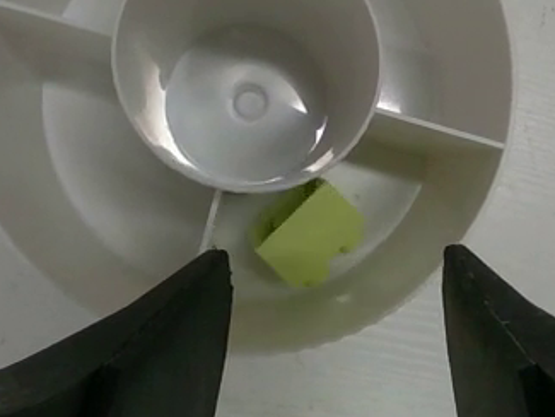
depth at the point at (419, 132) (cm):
19
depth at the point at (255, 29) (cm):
24
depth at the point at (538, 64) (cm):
28
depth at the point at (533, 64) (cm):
28
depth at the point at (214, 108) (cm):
25
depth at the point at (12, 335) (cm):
27
